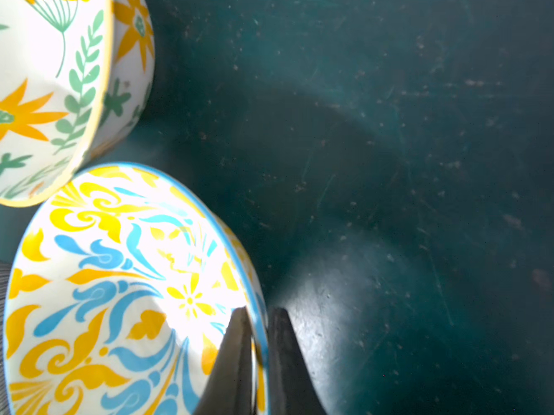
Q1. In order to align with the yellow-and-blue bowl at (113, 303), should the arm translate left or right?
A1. Left

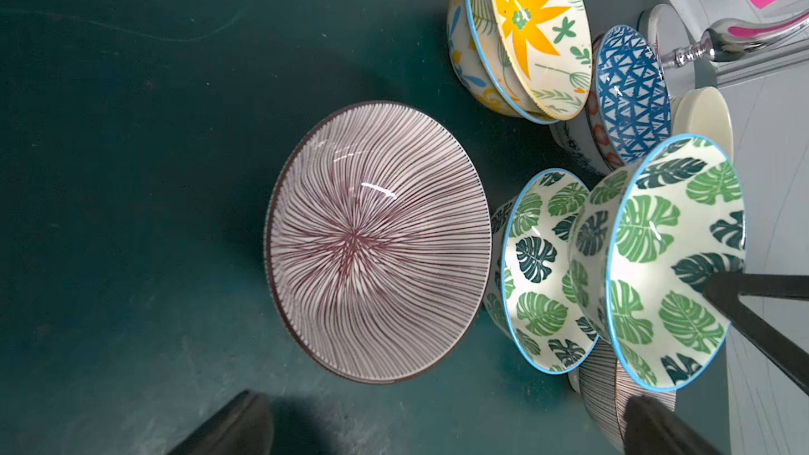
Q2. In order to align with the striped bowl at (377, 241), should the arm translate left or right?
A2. Left

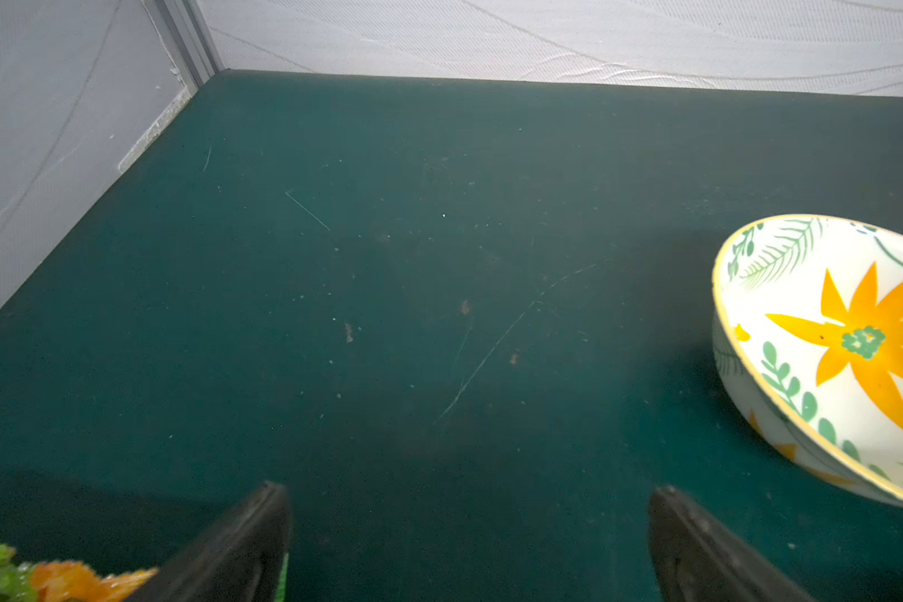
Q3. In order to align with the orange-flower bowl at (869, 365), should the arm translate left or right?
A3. Right

